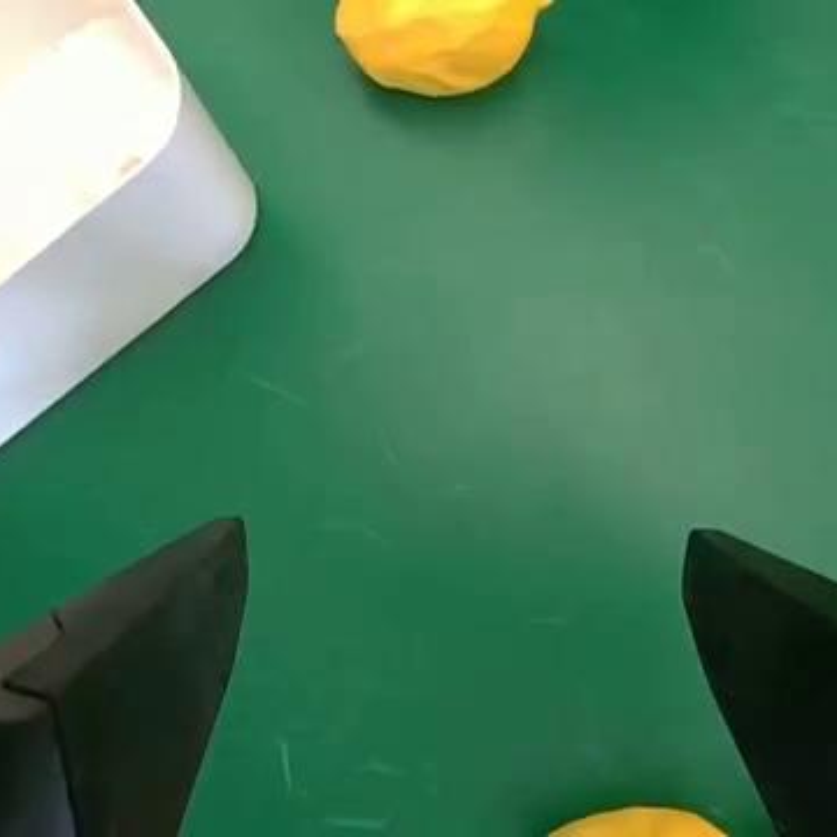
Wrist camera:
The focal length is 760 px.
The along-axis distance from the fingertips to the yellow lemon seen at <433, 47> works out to 16.8 centimeters.
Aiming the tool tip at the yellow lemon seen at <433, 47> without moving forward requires 0.2 centimeters to the left and 8.3 centimeters up.
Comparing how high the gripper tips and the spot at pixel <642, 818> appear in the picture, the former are higher.
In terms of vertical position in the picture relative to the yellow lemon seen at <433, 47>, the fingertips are further down.
